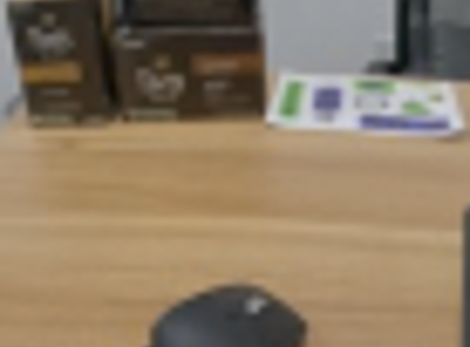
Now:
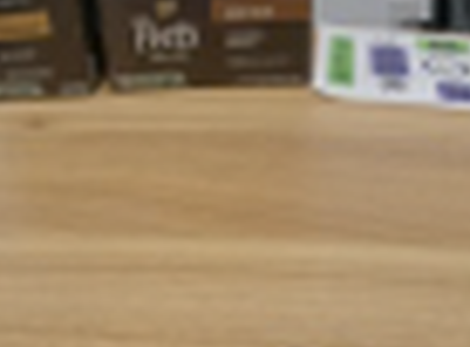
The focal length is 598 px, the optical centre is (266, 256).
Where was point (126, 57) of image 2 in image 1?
[133, 97]
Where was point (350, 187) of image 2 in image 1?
[280, 186]
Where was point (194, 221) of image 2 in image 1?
[174, 207]
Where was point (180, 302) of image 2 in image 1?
[162, 252]
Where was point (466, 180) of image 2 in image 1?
[363, 182]
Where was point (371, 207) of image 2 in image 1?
[292, 199]
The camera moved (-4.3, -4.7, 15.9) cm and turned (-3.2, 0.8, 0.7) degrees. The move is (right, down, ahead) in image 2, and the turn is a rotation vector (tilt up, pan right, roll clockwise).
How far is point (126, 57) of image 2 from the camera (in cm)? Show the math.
Same point in image 1: (133, 97)
Lens distortion: too large to triangulate
Estimated depth: about 40.2 cm
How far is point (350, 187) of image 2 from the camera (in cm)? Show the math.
Same point in image 1: (280, 186)
Lens distortion: small
Without the rotation = (280, 186) rotated by (3.2, -0.8, -0.7) degrees = (271, 152)
Shift in x = 271 - 350 = -79 px
Pixels from centre = 271 - 266 = 5 px
Depth = (focal length * move right - pixels from centre * move ahead) / shift = (598 * (-4.3) - 5 * 15.9) / (-79) = (-2571.4 - 79.5) / (-79) = -2650.9 / (-79) = 33.6 cm
